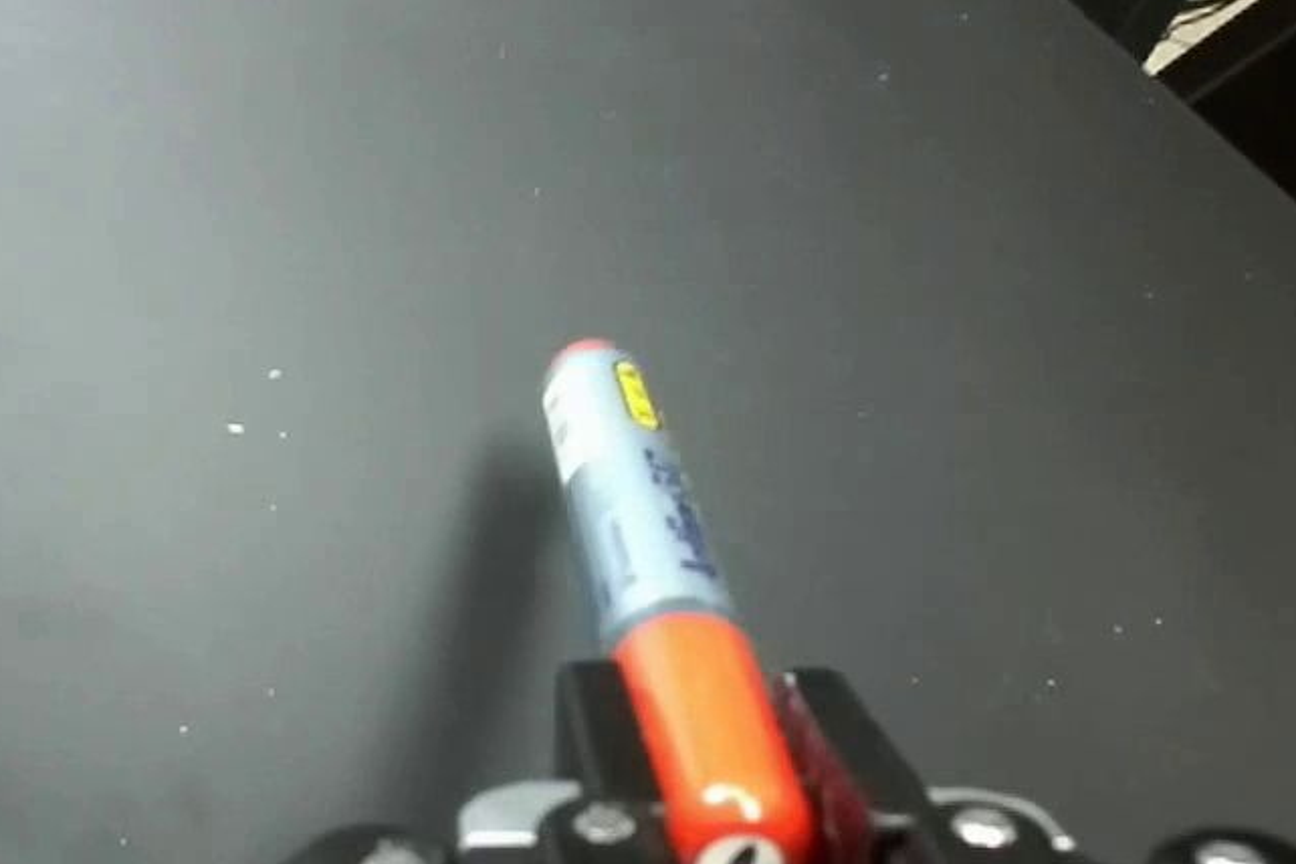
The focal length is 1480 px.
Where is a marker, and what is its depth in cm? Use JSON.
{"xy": [737, 816], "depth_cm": 14.6}
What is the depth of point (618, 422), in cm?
22.4
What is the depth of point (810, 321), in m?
0.308
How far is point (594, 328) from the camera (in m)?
0.293
